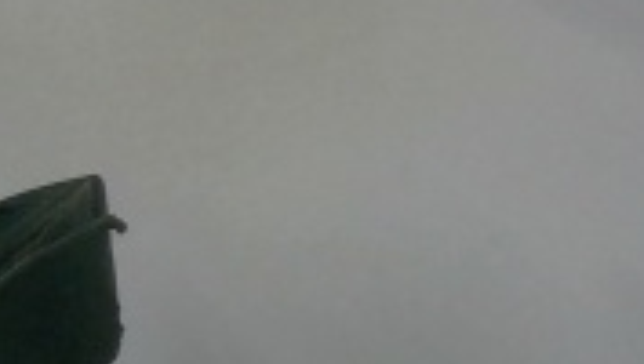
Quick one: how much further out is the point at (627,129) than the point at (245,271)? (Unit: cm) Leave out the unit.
2.7
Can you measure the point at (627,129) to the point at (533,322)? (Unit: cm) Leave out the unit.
6.8
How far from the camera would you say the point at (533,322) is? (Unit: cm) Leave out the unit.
16.1
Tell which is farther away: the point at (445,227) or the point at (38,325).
point at (445,227)
